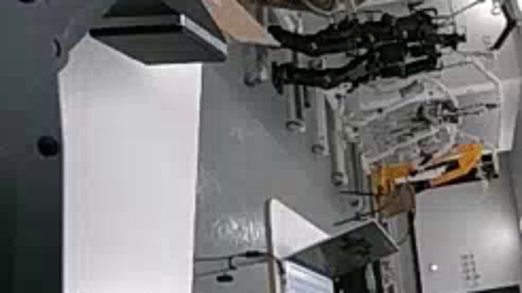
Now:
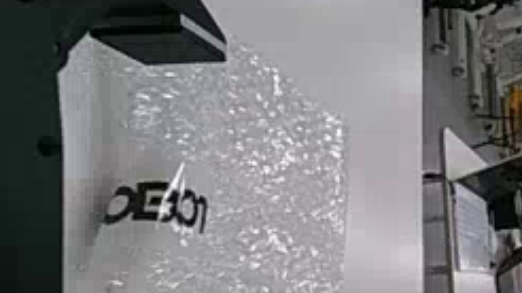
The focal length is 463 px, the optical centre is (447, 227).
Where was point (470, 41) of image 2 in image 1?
[330, 119]
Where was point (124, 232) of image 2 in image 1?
out of view
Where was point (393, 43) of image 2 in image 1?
[139, 86]
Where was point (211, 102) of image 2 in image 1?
out of view
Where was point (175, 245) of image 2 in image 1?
out of view
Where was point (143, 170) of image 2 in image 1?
out of view
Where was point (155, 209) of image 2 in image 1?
out of view
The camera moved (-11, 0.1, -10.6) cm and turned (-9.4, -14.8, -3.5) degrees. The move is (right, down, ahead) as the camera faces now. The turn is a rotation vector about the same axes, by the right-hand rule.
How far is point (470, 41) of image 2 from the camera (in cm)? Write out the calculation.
Same point in image 1: (330, 119)
Lens distortion: small
With the camera's turn undone = (330, 119) rotated by (9.4, 14.8, 3.5) degrees = (459, 36)
Parallax in x = 459 - 470 = -11 px
Pixels from centre = 459 - 447 = 12 px
Depth = (focal length * move right - pixels from centre * move ahead) / parallax = (463 * (-11) - 12 * (-10.6)) / (-11) = (-5093 - (-127.2)) / (-11) = -4965.8 / (-11) = 451.4 cm
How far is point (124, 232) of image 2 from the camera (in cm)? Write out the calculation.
Same point in image 1: out of view, so can't triangulate
Depth by eye ≈ 22.2 cm
